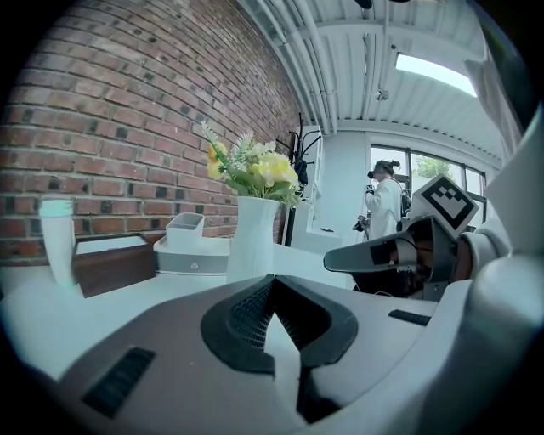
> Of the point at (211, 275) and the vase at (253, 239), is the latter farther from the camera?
No.
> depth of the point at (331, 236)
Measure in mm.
1186
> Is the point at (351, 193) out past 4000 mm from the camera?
No.
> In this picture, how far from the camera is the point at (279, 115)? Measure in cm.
104.7
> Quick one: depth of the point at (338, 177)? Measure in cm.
217.3
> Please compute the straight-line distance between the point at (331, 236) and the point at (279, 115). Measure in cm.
127.7
